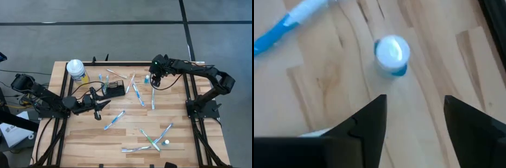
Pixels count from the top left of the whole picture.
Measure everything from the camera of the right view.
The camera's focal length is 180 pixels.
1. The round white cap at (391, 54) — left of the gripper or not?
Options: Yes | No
Yes
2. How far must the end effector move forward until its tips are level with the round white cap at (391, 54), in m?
0.017 m
